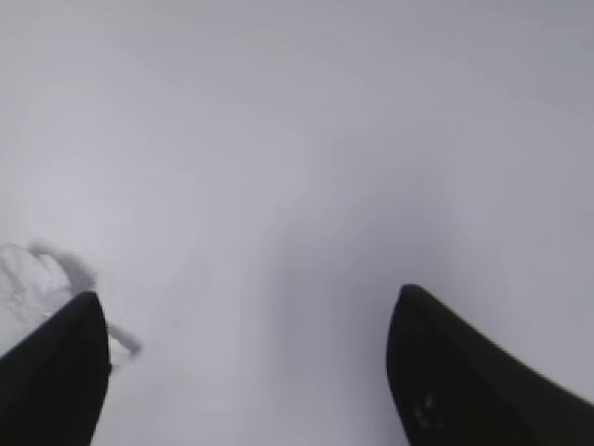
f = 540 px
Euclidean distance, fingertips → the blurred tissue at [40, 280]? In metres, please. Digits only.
0.248

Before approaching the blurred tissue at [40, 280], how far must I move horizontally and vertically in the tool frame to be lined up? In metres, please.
left 0.126, down 0.097

